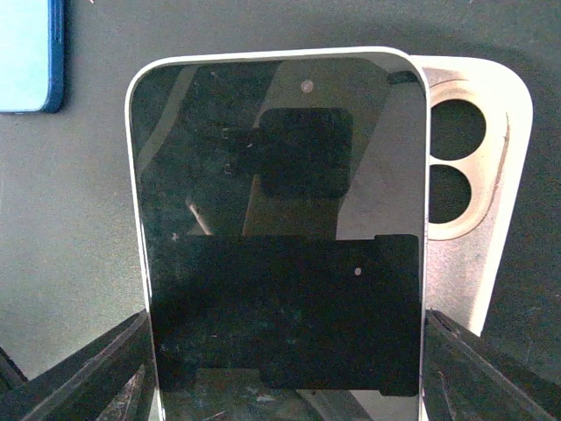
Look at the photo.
<question>Depth reading at the surface at (13, 331) in cm?</question>
<answer>20.8 cm</answer>
<question>Please give distance of the surface at (59, 366) from the surface at (176, 109). Measure in cm.</question>
<answer>5.8 cm</answer>
<question>Find the distance between the surface at (188, 347) and the camera. Measure in cm.</question>
<answer>8.8 cm</answer>
